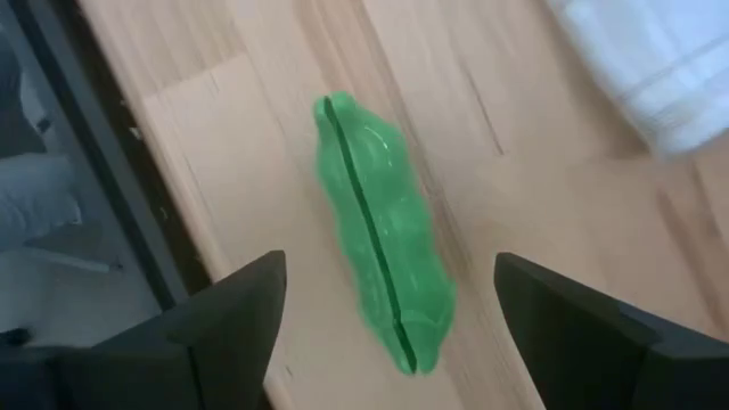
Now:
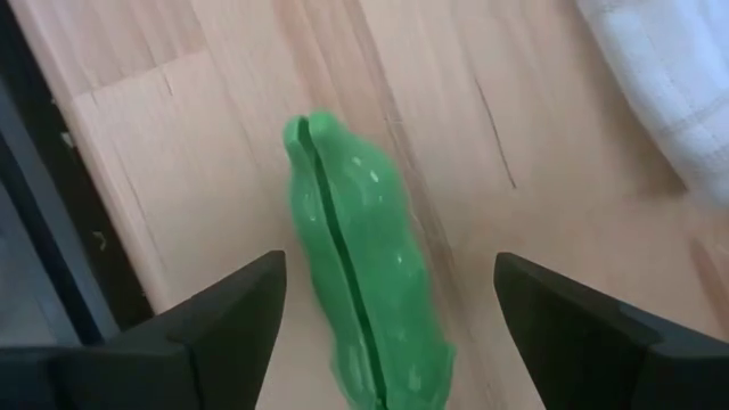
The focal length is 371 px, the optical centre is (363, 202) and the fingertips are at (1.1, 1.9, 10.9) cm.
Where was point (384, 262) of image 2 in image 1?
[396, 214]
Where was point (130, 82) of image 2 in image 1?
[186, 83]
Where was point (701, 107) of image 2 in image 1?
[649, 75]
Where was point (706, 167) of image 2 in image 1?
[656, 125]
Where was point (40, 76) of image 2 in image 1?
[114, 82]
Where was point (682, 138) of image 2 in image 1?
[636, 102]
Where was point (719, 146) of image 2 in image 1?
[663, 106]
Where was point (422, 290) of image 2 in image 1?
[427, 238]
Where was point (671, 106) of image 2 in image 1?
[624, 77]
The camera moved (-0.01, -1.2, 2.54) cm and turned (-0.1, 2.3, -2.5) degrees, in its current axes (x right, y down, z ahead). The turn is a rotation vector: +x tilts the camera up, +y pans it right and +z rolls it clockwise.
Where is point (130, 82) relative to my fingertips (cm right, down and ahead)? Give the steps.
Same point in image 1: (186, 83)
Lens distortion: small
Corrected for the turn = (186, 83) rotated by (0.1, -2.3, 2.5) degrees = (173, 72)
Parallax in x = 173 - 130 = 43 px
Pixels from centre = 173 - 363 = -190 px
Depth = (focal length * move right - pixels from centre * move ahead) / parallax = (371 * (-0.01) - (-190) * 2.54) / 43 = (-3.71 - (-482.6)) / 43 = 478.89 / 43 = 11.1 cm
Right of the camera = (x - centre x) * depth / focal length = (130 - 363) * 11.1 / 371 = -7.0 cm
Down from the camera = (y - centre y) * depth / focal length = (82 - 202) * 11.1 / 371 = -3.6 cm
From the fingertips = (right, down, depth) - fingertips = (-7.0, -3.6, 11.1) - (1.1, 1.9, 10.9) = (-8.1, -5.5, 0.2) cm
Is that point where the fingertips would close? no
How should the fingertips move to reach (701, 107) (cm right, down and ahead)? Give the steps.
Same point in image 1: (649, 75)
Lens distortion: small
Corrected for the turn = (649, 75) rotated by (0.1, -2.3, 2.5) degrees = (631, 90)
Parallax in x = 631 - 701 = -70 px
Pixels from centre = 631 - 363 = 268 px
Depth = (focal length * move right - pixels from centre * move ahead) / parallax = (371 * (-0.01) - 268 * 2.54) / (-70) = (-3.71 - 680.72) / (-70) = -684.43 / (-70) = 9.8 cm
Right of the camera ~ 9.1 cm
Down from the camera ~ -2.5 cm
From the fingertips = (right, down, depth) - fingertips = (9.1, -2.5, 9.8) - (1.1, 1.9, 10.9) = (8.0, -4.4, -1.1) cm
Is that point where the fingertips would close? no
